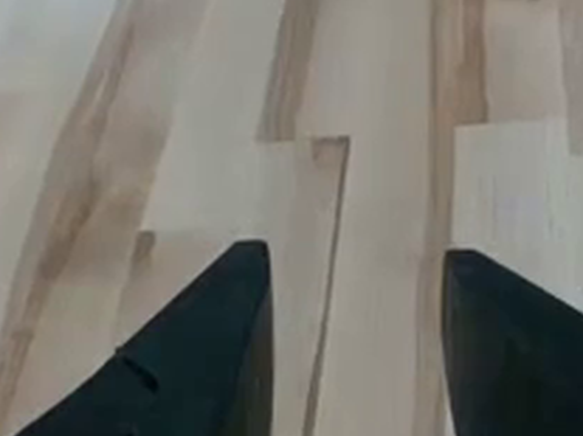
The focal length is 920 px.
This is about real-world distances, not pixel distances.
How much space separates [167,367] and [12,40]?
1.531 ft

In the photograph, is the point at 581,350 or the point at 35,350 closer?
the point at 581,350

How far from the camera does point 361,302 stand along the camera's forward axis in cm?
33.8

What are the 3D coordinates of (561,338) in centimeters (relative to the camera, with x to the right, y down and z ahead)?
(2.4, 1.0, 8.2)

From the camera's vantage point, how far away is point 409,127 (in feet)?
1.253

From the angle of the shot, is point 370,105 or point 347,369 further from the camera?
point 370,105

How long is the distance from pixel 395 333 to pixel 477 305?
236 millimetres

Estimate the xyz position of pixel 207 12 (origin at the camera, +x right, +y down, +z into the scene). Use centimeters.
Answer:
(-4.4, -10.7, 46.8)

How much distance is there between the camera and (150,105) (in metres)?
0.437

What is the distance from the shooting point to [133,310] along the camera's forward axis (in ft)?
1.198

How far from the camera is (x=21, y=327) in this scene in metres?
0.377

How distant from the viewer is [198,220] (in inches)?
15.14

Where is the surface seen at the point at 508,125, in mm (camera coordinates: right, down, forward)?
(87, -38, 367)

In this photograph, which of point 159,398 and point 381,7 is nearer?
point 159,398

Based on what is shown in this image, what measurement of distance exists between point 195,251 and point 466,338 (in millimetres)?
284

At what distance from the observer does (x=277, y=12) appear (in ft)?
1.485

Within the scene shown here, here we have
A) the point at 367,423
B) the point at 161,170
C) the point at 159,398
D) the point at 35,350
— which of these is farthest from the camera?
the point at 161,170

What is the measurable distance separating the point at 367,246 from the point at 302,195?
4.0cm

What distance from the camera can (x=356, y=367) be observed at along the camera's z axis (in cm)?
32.3

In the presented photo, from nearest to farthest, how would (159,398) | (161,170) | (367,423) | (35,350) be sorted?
(159,398) < (367,423) < (35,350) < (161,170)

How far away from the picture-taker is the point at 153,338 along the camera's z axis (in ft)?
0.266

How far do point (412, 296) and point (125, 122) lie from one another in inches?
6.92

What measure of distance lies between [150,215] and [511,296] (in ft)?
1.026
